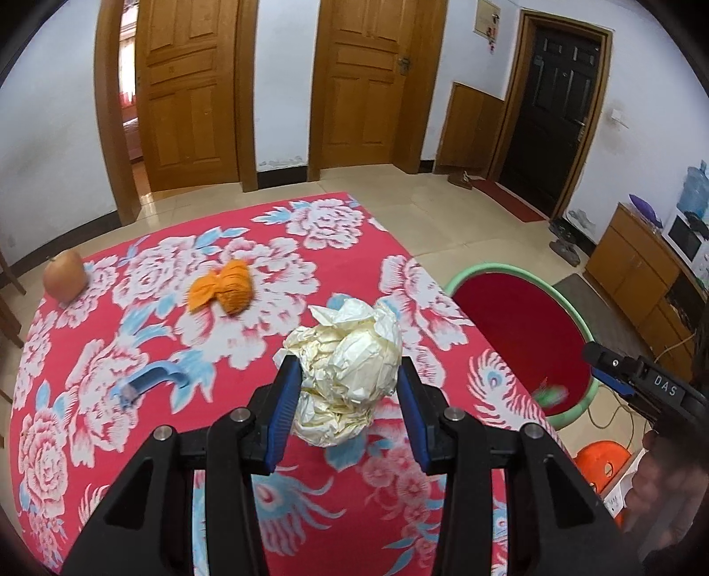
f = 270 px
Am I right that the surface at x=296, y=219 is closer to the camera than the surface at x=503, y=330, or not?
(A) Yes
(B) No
(A) Yes
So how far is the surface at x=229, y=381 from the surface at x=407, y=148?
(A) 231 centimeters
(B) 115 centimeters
(A) 231 centimeters
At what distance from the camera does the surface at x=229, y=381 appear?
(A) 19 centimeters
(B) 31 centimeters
(A) 19 centimeters
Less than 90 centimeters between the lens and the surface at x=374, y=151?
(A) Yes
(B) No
(B) No
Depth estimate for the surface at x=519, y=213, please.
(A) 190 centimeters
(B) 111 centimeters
(A) 190 centimeters
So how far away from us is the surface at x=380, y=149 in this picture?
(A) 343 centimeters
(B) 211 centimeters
(B) 211 centimeters
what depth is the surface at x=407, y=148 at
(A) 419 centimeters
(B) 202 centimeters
(B) 202 centimeters
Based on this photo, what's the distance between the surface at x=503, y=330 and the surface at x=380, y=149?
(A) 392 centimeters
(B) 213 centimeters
(B) 213 centimeters
